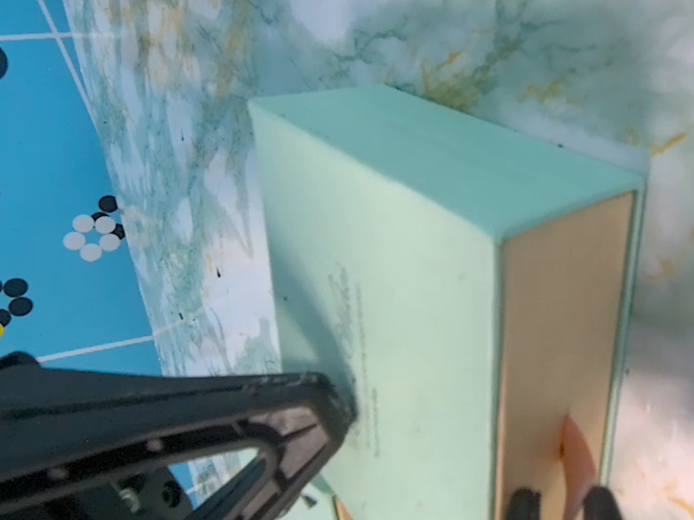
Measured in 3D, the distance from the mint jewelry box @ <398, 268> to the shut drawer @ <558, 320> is 29 millimeters.
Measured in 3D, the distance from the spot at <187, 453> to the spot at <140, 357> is 617 millimeters.
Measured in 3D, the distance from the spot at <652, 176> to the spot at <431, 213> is 39 millimeters.
